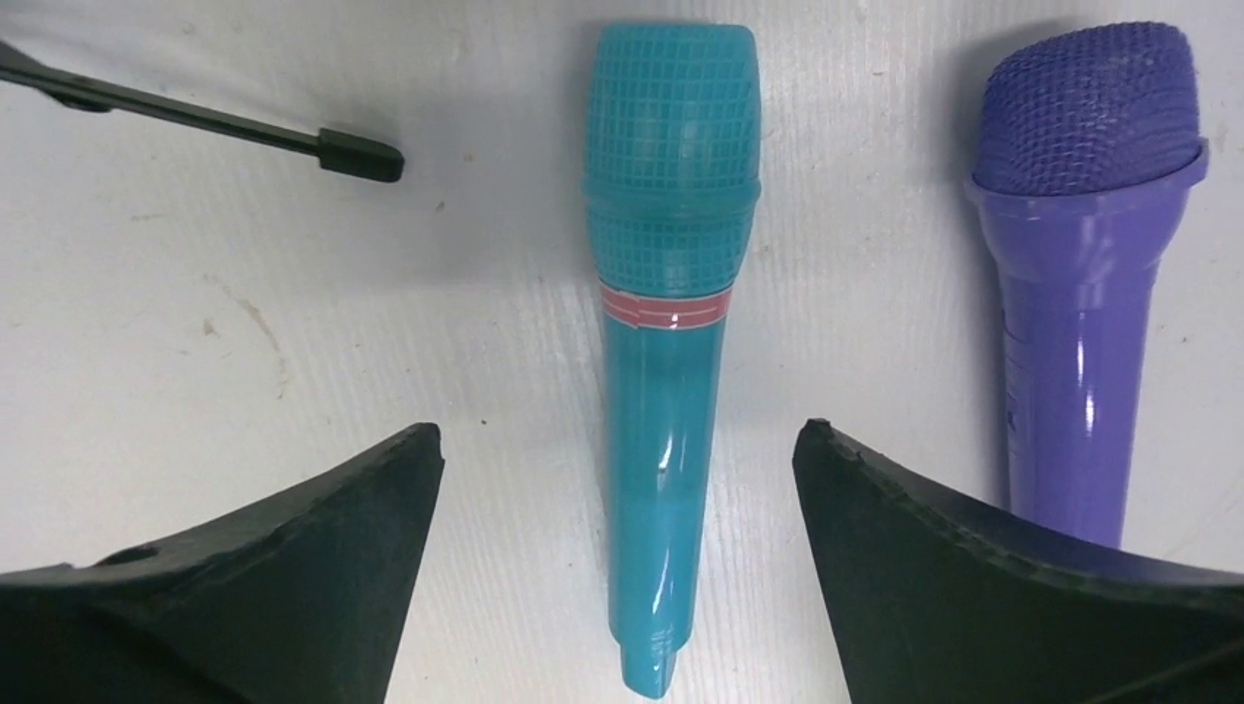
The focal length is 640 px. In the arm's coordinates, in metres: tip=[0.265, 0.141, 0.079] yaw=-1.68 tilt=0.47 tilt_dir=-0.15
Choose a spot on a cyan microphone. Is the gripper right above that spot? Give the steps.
Cyan microphone: at (666, 294)
Spot straight below the gripper: (616, 377)
Gap right in the image ≈ 0.013 m
Gap up in the image ≈ 0.028 m
Image right, in the arm's axes = (cos(yaw), sin(yaw)) = (cos(-1.68), sin(-1.68)) = (-0.109, -0.994)
Image up, in the arm's axes = (-sin(yaw), cos(yaw)) = (0.994, -0.109)
Move = gap right × image right + gap up × image up = 0.013 × (-0.109, -0.994) + 0.028 × (0.994, -0.109) = (0.026, -0.016) m
New position = tip + move = (0.265, 0.141) + (0.026, -0.016) = (0.291, 0.125) m
Distance to move = √(0.026² + (-0.016)²) = 0.031 m
Lined up (within 0.02 m)? 0.031 ≥ 0.02, so no
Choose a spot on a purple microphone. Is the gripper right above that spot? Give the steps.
Purple microphone: at (1078, 264)
Spot straight below the gripper: (616, 377)
Gap right in the image ≈ 0.120 m
Gap up in the image ≈ 0.033 m
Image right, in the arm's axes = (cos(yaw), sin(yaw)) = (cos(-1.68), sin(-1.68)) = (-0.109, -0.994)
Image up, in the arm's axes = (-sin(yaw), cos(yaw)) = (0.994, -0.109)
Move = gap right × image right + gap up × image up = 0.120 × (-0.109, -0.994) + 0.033 × (0.994, -0.109) = (0.020, -0.123) m
New position = tip + move = (0.265, 0.141) + (0.020, -0.123) = (0.285, 0.018) m
Distance to move = √(0.020² + (-0.123)²) = 0.125 m
Lined up (within 0.02 m)? 0.125 ≥ 0.02, so no
